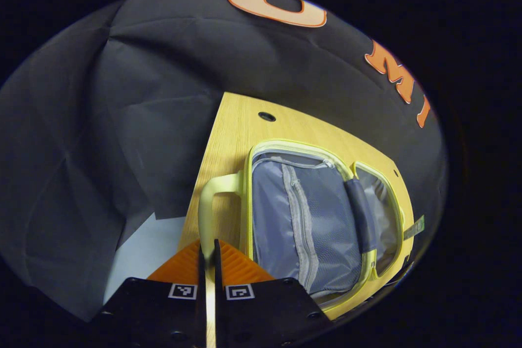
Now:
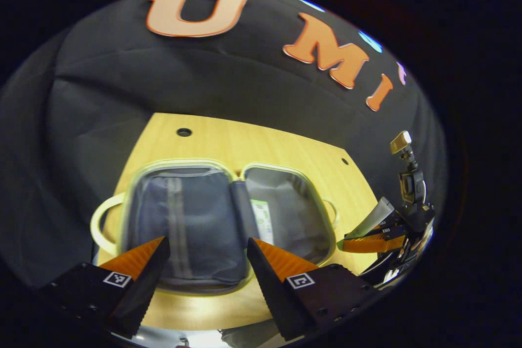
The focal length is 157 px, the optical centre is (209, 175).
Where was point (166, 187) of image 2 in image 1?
[282, 176]
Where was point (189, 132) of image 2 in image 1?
[272, 118]
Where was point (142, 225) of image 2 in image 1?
[262, 230]
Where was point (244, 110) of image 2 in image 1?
[324, 104]
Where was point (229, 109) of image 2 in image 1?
[310, 100]
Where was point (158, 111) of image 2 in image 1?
[228, 91]
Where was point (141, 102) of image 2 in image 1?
[214, 77]
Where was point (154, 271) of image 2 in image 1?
on the gripper
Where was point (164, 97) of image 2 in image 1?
[244, 76]
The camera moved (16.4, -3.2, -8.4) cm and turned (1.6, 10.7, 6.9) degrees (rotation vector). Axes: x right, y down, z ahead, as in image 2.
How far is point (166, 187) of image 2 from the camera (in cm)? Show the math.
Same point in image 1: (282, 176)
Lens distortion: too large to triangulate
Estimated depth ≈ 33.0 cm
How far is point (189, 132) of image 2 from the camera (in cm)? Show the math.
Same point in image 1: (272, 118)
Lens distortion: too large to triangulate
Estimated depth ≈ 55.9 cm
